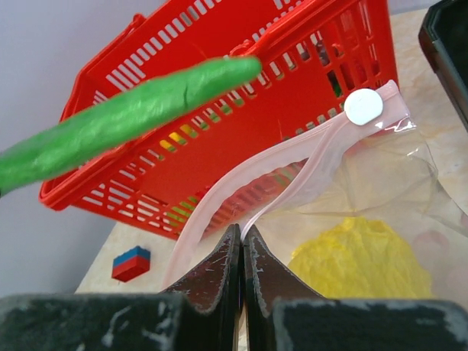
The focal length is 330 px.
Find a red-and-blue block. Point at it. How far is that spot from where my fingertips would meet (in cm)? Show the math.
Where the fingertips would meet: at (243, 231), depth ≈ 14.9 cm
Red-and-blue block: at (131, 264), depth ≈ 57.7 cm
Forward = object depth - fingertip depth = 57.7 - 14.9 = 42.8 cm
Right of the fingertips ≈ -20.7 cm
Down from the fingertips ≈ 11.7 cm
Total distance = √(forward² + right² + down²) = √(42.8² + (-20.7)² + 11.7²) = 49.0 cm
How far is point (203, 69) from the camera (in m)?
0.17
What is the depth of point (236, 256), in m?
0.11
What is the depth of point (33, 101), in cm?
63.4
